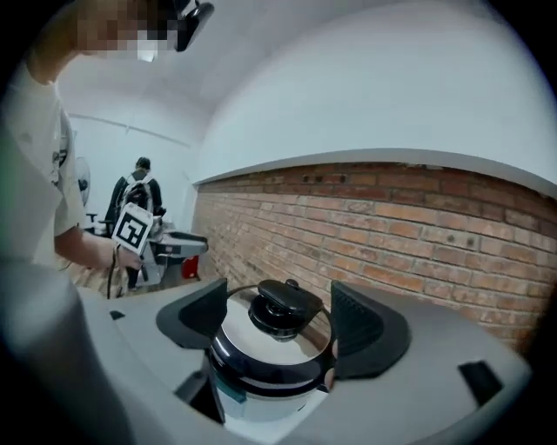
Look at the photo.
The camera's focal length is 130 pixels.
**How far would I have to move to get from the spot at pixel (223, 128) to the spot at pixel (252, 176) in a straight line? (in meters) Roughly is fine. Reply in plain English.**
The direct distance between the spot at pixel (223, 128) and the spot at pixel (252, 176) works out to 1.03 m.

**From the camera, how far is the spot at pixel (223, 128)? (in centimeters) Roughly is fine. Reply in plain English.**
The distance from the camera to the spot at pixel (223, 128) is 142 cm.

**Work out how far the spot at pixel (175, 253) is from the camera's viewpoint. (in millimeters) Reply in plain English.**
Measured from the camera, the spot at pixel (175, 253) is 221 mm away.

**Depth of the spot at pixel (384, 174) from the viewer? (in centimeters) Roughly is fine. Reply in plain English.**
Measured from the camera, the spot at pixel (384, 174) is 41 cm away.

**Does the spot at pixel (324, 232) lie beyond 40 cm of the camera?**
Yes.

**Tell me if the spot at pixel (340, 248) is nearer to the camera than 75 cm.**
Yes.

